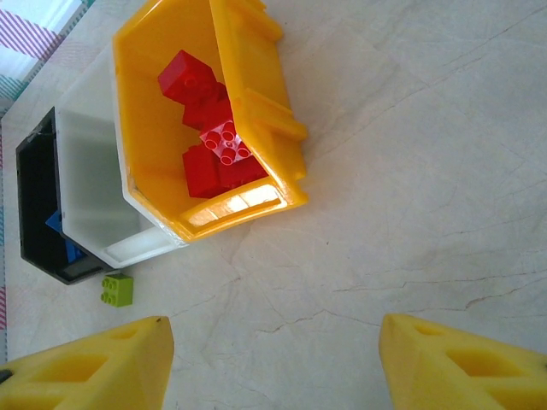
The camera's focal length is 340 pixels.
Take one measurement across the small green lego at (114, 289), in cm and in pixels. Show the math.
Actual span ≈ 3.8 cm
Edges: (102, 289), (133, 290)
Span in the image = sqrt((133 - 102)^2 + (290 - 289)^2) = 31 px
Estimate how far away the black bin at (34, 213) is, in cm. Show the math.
Actual span ≈ 18.3 cm
Edges: (22, 141), (73, 282)
Span in the image = sqrt((73 - 22)^2 + (282 - 141)^2) = 150 px
Depth = focal length * actual span / span in the image = 340 * 18.3 / 150 = 41.5 cm
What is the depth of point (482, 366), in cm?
7.0
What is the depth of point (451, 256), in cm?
19.2
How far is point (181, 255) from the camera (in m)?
0.337
